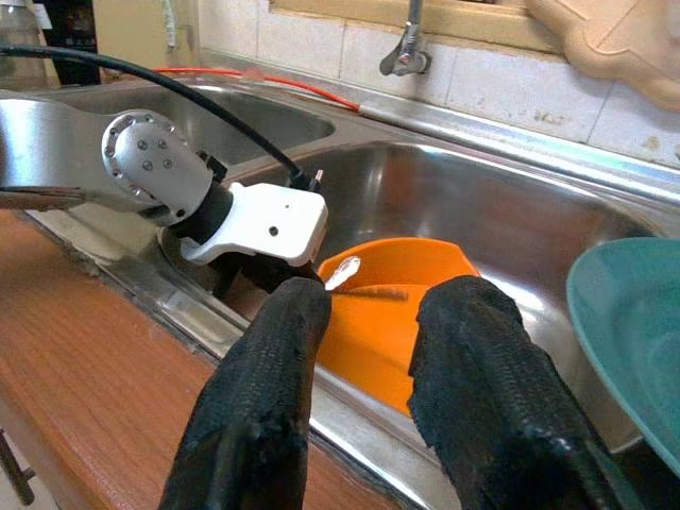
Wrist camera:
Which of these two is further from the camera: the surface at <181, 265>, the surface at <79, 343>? The surface at <181, 265>
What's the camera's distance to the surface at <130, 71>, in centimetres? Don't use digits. Twenty-three centimetres
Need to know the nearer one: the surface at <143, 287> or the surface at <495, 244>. The surface at <143, 287>
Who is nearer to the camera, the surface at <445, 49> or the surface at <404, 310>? The surface at <404, 310>
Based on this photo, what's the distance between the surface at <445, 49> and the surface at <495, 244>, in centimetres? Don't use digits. Twenty-seven centimetres
